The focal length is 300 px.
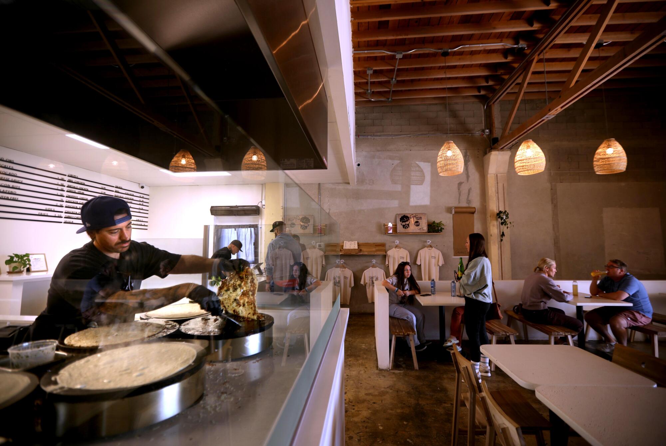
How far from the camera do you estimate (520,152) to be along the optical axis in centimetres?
476

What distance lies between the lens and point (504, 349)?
2180 millimetres

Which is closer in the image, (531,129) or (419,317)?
(419,317)

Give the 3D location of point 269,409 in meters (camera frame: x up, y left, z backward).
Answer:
(-0.28, 0.10, -0.46)

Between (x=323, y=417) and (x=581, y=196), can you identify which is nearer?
(x=323, y=417)

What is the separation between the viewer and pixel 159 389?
32 cm

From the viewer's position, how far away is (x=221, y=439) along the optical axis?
1.20ft

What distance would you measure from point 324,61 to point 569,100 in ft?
13.2

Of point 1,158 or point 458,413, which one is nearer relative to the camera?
point 1,158

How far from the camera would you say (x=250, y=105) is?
791 mm

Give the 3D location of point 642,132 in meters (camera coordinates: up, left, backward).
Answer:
(1.90, -6.49, -6.34)

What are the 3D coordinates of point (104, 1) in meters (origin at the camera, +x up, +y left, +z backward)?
(0.28, 0.29, -0.38)

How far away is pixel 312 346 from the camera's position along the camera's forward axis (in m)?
0.90

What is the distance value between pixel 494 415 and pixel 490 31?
15.7ft

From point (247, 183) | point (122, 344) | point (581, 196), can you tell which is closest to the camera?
point (122, 344)

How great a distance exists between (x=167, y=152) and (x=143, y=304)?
202 mm

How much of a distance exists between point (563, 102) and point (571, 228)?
330cm

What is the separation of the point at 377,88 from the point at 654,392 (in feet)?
18.9

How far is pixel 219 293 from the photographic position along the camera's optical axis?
0.47 metres

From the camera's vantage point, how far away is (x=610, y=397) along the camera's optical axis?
149cm

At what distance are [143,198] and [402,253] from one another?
6.41 metres

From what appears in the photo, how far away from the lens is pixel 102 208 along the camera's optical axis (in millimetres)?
278

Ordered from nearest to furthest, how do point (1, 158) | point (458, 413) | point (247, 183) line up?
point (1, 158) → point (247, 183) → point (458, 413)
